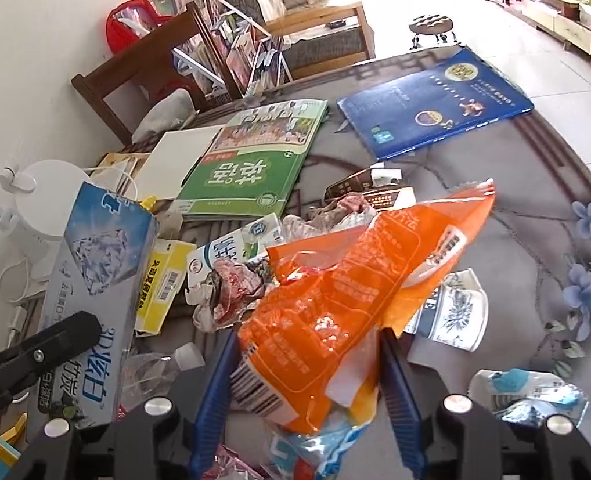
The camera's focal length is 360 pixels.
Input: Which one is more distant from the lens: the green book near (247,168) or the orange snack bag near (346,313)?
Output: The farther one is the green book.
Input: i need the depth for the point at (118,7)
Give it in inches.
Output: 34.1 in.
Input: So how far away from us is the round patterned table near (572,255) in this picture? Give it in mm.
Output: Roughly 263 mm from the viewpoint.
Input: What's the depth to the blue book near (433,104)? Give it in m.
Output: Roughly 0.460 m from the viewpoint.
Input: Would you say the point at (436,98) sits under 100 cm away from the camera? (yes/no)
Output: yes
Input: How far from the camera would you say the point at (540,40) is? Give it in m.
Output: That's 1.913 m.
